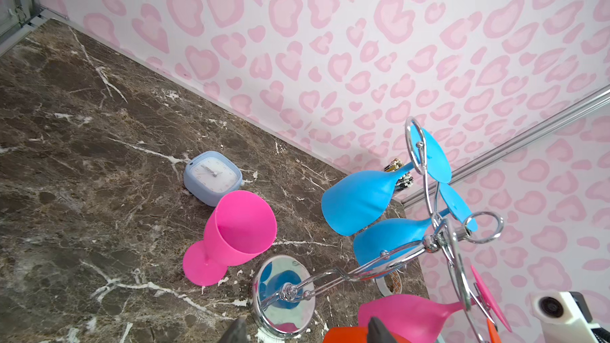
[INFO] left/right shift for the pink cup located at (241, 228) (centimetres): 9.2 to the left
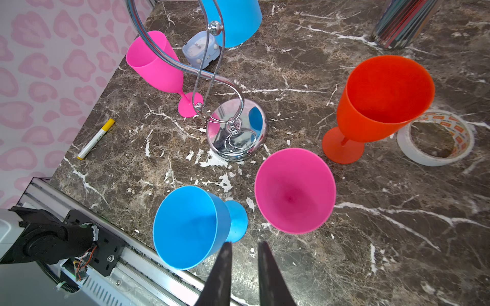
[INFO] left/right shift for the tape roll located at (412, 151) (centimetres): 29.3 to the right
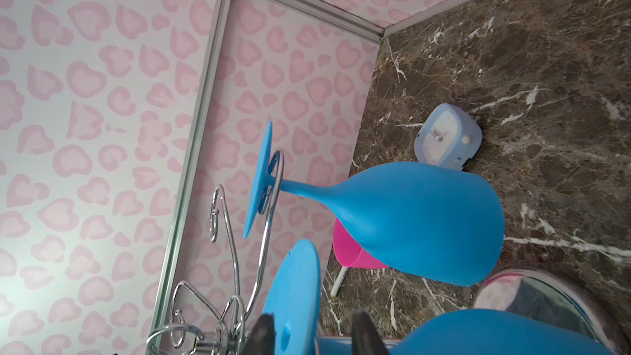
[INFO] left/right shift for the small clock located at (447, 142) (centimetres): 20.4 to the right
